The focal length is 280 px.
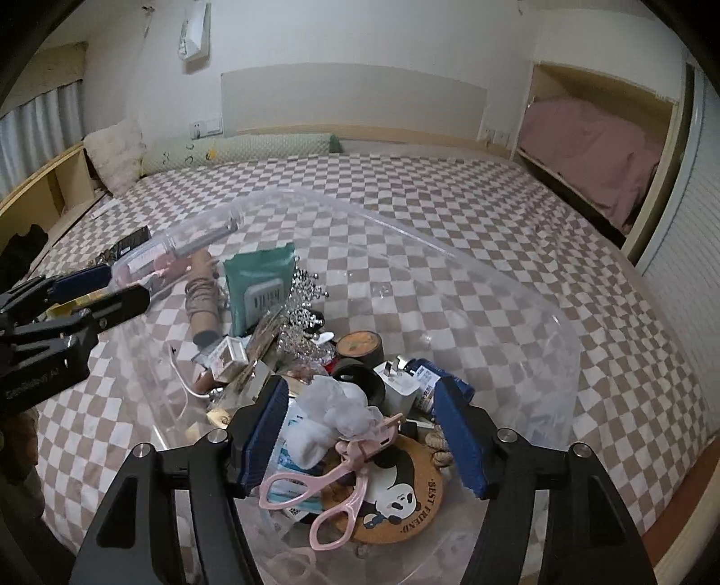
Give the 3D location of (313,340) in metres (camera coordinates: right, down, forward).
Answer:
(-0.061, 0.038, 0.341)

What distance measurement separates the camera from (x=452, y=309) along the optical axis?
45.3 centimetres

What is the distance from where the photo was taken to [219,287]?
1.394 ft

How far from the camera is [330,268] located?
514 millimetres

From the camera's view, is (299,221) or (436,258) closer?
(436,258)

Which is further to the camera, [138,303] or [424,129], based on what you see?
[424,129]

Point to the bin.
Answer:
(531, 288)

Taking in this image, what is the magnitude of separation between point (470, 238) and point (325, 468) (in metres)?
0.590

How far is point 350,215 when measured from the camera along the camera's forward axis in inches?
11.23

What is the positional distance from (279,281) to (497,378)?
1.098 ft

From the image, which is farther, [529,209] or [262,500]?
[529,209]

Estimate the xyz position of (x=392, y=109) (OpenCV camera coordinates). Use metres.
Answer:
(0.129, -0.866, 0.969)

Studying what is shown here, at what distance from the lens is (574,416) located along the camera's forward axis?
305mm

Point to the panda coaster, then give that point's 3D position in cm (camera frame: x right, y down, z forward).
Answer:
(405,491), at (3.3, 14.1, 18.1)

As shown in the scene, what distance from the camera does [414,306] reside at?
45.5 centimetres

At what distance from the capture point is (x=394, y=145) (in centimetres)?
106.1

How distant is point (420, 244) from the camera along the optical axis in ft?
0.815

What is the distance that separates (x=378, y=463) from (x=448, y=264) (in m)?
0.181

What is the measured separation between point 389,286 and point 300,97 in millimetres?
988
